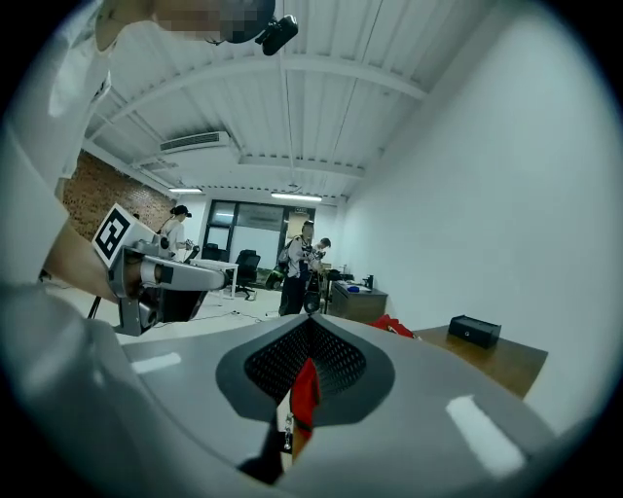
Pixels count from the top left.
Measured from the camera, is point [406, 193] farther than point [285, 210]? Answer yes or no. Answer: no
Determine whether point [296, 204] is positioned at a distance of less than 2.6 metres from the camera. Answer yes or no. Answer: no
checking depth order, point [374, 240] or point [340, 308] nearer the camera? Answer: point [340, 308]
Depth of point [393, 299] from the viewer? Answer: approx. 1.40 metres
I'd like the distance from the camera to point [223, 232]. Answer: approx. 3.93 metres
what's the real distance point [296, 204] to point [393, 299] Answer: approx. 3.38 metres
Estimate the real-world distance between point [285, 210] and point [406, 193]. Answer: approx. 3.17 metres
